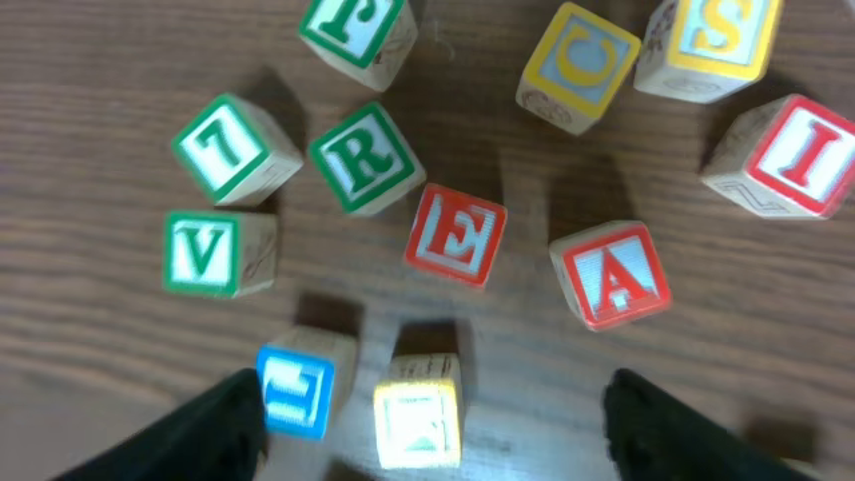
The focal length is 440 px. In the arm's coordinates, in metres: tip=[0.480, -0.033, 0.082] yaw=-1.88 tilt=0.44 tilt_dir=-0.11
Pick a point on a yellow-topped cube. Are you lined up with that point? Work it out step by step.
Yellow-topped cube: at (417, 394)
Going straight down, the gripper lands at: (447, 317)
Error right in the picture ≈ -0.009 m
Error up in the picture ≈ -0.023 m
Picture right, in the arm's axes = (cos(yaw), sin(yaw)) = (cos(-1.88), sin(-1.88)) = (-0.304, -0.953)
Picture up, in the arm's axes = (-sin(yaw), cos(yaw)) = (0.953, -0.304)
Move = error right * picture right + error up * picture up = -0.009 * (-0.304, -0.953) + (-0.023) * (0.953, -0.304) = (-0.019, 0.016) m
Goal = tip + move = (0.480, -0.033) + (-0.019, 0.016) = (0.461, -0.017) m
Length of the move = sqrt((-0.019)^2 + 0.016^2) = 0.025 m
Lined up (within 0.02 m)? 0.025 >= 0.02, so no
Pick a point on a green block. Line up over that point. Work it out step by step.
Green block: at (364, 155)
Going straight down, the gripper lands at: (447, 317)
Error right in the picture ≈ -0.028 m
Error up in the picture ≈ 0.062 m
Picture right, in the arm's axes = (cos(yaw), sin(yaw)) = (cos(-1.88), sin(-1.88)) = (-0.304, -0.953)
Picture up, in the arm's axes = (-sin(yaw), cos(yaw)) = (0.953, -0.304)
Move = error right * picture right + error up * picture up = -0.028 * (-0.304, -0.953) + 0.062 * (0.953, -0.304) = (0.068, 0.008) m
Goal = tip + move = (0.480, -0.033) + (0.068, 0.008) = (0.548, -0.025) m
Length of the move = sqrt(0.068^2 + 0.008^2) = 0.068 m
Lined up already (within 0.02 m)? 0.068 >= 0.02, so no
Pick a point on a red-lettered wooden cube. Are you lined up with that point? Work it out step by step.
Red-lettered wooden cube: at (458, 227)
Going straight down, the gripper lands at: (447, 317)
Error right in the picture ≈ 0.005 m
Error up in the picture ≈ 0.037 m
Picture right, in the arm's axes = (cos(yaw), sin(yaw)) = (cos(-1.88), sin(-1.88)) = (-0.304, -0.953)
Picture up, in the arm's axes = (-sin(yaw), cos(yaw)) = (0.953, -0.304)
Move = error right * picture right + error up * picture up = 0.005 * (-0.304, -0.953) + 0.037 * (0.953, -0.304) = (0.034, -0.016) m
Goal = tip + move = (0.480, -0.033) + (0.034, -0.016) = (0.514, -0.049) m
Length of the move = sqrt(0.034^2 + (-0.016)^2) = 0.038 m
Lined up (within 0.02 m)? 0.038 >= 0.02, so no
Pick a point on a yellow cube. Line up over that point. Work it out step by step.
Yellow cube: at (585, 52)
Going straight down, the gripper lands at: (447, 317)
Error right in the picture ≈ 0.047 m
Error up in the picture ≈ 0.095 m
Picture right, in the arm's axes = (cos(yaw), sin(yaw)) = (cos(-1.88), sin(-1.88)) = (-0.304, -0.953)
Picture up, in the arm's axes = (-sin(yaw), cos(yaw)) = (0.953, -0.304)
Move = error right * picture right + error up * picture up = 0.047 * (-0.304, -0.953) + 0.095 * (0.953, -0.304) = (0.076, -0.074) m
Goal = tip + move = (0.480, -0.033) + (0.076, -0.074) = (0.556, -0.107) m
Length of the move = sqrt(0.076^2 + (-0.074)^2) = 0.106 m
Lined up already (within 0.02 m)? 0.106 >= 0.02, so no
